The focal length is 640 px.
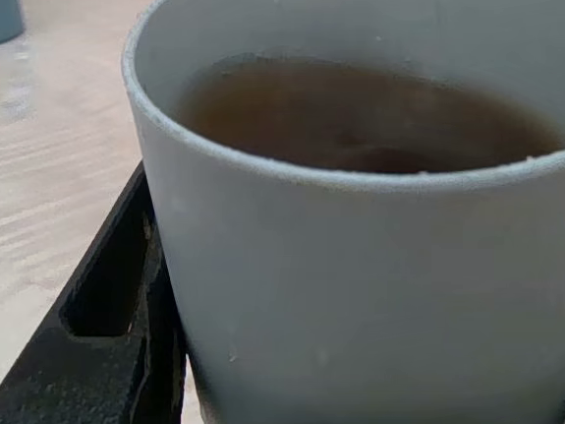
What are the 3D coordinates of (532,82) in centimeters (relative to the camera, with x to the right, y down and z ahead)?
(4.1, -2.1, 10.3)

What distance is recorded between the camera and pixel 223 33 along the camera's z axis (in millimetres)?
99

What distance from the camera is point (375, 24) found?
111 millimetres

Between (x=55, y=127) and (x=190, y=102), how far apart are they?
443 millimetres

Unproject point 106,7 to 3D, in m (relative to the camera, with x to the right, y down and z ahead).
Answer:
(-0.206, -0.241, 0.749)

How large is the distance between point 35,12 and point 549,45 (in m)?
0.734

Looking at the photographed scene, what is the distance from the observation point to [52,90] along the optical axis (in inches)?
22.11

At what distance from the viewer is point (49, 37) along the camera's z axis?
66.3 cm

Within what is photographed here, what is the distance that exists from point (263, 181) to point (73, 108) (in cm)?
51.1

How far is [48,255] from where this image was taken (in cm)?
37.5

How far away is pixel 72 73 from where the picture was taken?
59.2cm

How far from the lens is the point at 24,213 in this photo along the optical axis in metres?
0.408

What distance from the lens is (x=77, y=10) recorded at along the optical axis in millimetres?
738

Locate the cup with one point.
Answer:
(398,230)
